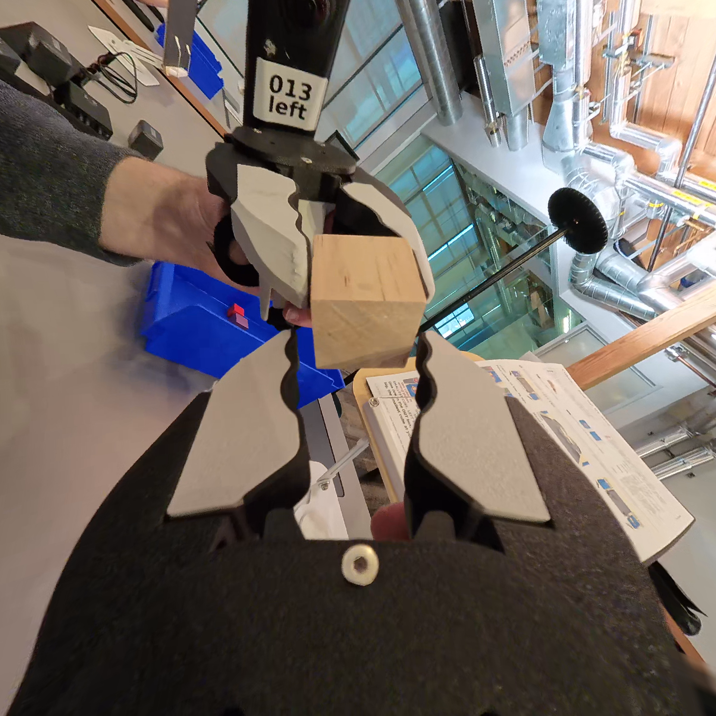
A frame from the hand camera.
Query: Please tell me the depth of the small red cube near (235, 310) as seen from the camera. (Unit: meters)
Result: 0.530m, roughly.
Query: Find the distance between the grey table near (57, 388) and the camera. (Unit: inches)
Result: Approximately 10.4in.
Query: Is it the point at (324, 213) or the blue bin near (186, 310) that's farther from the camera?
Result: The blue bin near (186, 310), by depth.
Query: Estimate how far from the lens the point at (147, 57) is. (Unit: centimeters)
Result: It's 101.8cm away.
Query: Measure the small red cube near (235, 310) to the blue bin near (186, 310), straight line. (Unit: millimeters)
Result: ~211mm
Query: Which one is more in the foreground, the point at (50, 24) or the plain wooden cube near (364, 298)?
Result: Closer: the plain wooden cube near (364, 298)
